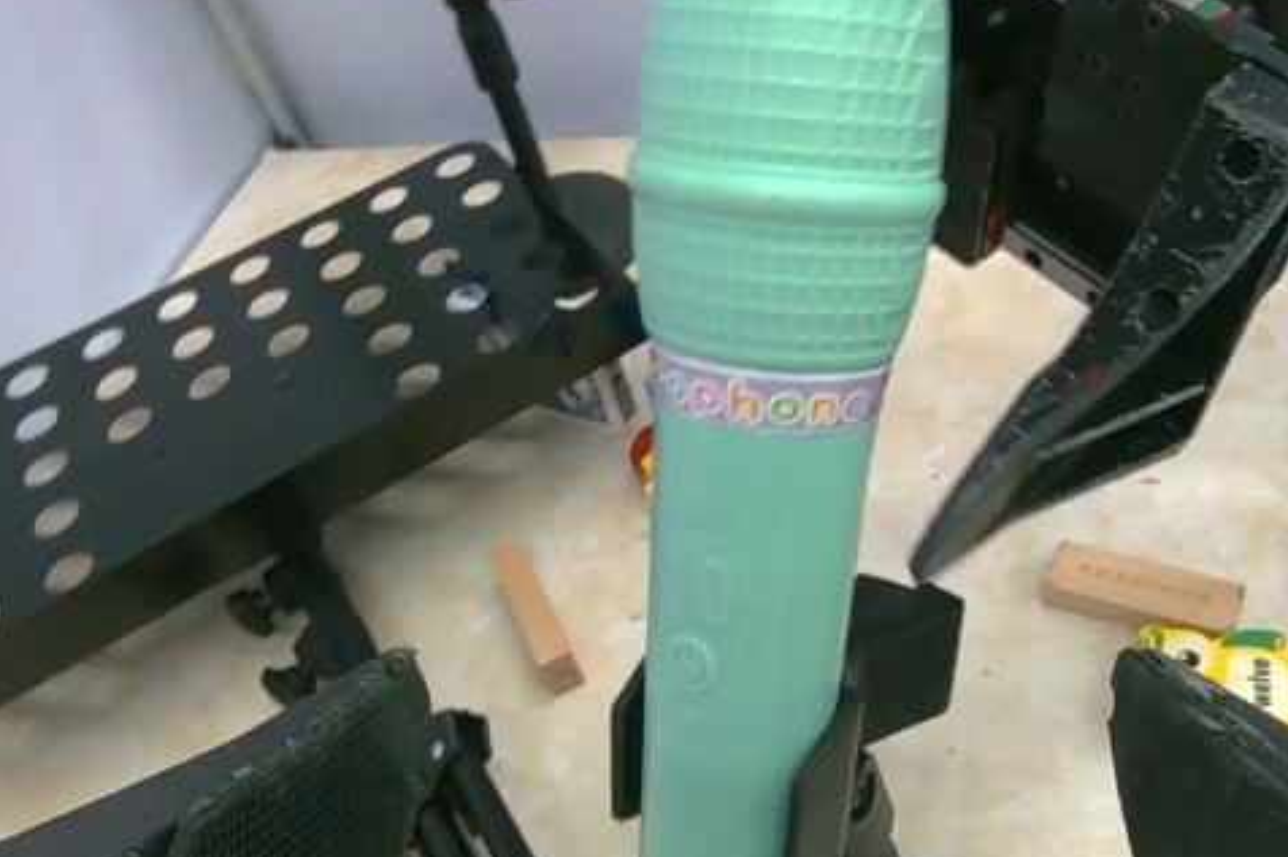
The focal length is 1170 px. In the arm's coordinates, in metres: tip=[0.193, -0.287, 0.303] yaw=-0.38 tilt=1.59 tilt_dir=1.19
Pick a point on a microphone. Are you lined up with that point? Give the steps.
Microphone: pixel (767, 423)
Where the gripper would land, going straight down: below the image
Gap right in the image ≈ 0.002 m
Gap up in the image ≈ 0.038 m
Image right, in the arm's axes = (cos(yaw), sin(yaw)) = (cos(-0.38), sin(-0.38)) = (0.929, -0.371)
Image up, in the arm's axes = (-sin(yaw), cos(yaw)) = (0.371, 0.929)
Move = gap right × image right + gap up × image up = 0.002 × (0.929, -0.371) + 0.038 × (0.371, 0.929) = (0.016, 0.035) m
New position = tip + move = (0.193, -0.287) + (0.016, 0.035) = (0.209, -0.252) m
Distance to move = √(0.016² + 0.035²) = 0.038 m
Lined up (within 0.02 m)? 0.038 ≥ 0.02, so no
